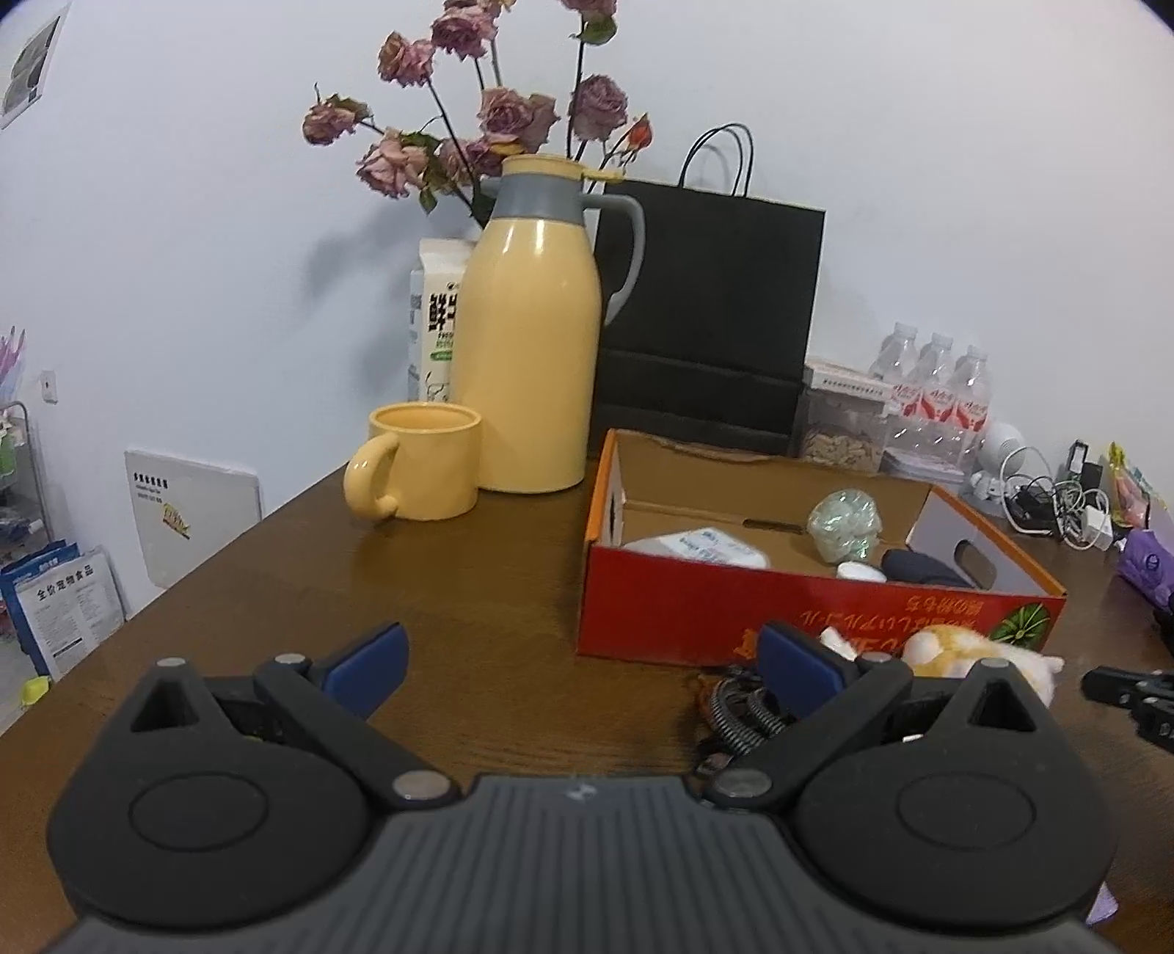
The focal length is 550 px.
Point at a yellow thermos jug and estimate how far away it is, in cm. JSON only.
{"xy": [527, 306], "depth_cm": 45.0}
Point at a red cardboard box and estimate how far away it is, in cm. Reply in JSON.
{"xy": [646, 607], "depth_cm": 27.8}
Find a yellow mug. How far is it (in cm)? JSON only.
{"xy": [417, 465], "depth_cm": 41.3}
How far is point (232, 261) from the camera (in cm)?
72.7
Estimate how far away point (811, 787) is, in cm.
5.7
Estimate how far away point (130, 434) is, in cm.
87.2
